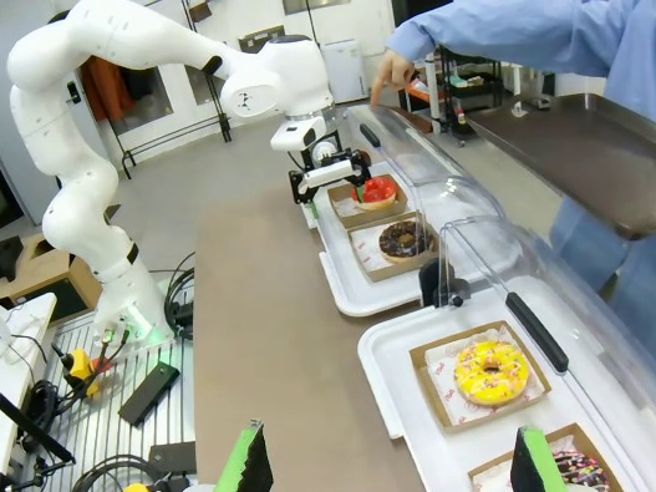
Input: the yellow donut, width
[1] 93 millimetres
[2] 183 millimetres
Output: 1
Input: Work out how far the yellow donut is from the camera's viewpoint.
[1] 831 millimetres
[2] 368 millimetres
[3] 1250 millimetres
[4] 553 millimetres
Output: 4
